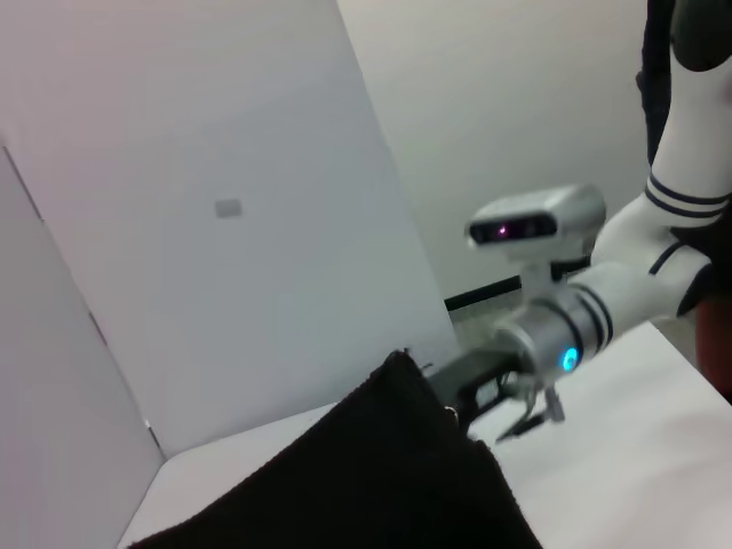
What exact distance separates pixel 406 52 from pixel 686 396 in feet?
6.732

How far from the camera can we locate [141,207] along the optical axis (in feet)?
2.681

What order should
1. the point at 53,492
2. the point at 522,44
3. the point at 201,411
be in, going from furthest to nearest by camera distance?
1. the point at 522,44
2. the point at 201,411
3. the point at 53,492

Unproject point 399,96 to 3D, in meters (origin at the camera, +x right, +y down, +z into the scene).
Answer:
(0.148, -0.652, 2.504)

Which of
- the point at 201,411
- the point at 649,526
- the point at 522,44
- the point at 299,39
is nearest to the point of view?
the point at 649,526

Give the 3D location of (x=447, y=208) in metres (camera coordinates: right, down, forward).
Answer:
(0.348, -0.270, 2.705)

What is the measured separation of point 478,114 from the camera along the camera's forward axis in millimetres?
2545

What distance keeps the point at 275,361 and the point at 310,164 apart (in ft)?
0.829

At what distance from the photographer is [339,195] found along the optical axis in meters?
0.823

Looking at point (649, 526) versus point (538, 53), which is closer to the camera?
point (649, 526)

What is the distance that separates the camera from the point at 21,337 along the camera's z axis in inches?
27.42

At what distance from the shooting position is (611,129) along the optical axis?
102.44 inches

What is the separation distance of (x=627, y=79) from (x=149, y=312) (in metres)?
2.203

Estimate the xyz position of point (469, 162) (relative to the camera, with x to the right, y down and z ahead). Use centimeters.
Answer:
(41.8, -43.4, 262.4)

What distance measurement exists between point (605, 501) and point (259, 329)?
476mm

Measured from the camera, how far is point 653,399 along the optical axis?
0.611 metres

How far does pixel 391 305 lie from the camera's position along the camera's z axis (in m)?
0.864

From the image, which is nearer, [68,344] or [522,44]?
[68,344]

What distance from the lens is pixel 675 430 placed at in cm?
55.9

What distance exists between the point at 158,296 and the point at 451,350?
0.368m

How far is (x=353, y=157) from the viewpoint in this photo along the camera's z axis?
811 mm

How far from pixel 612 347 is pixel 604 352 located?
11 millimetres
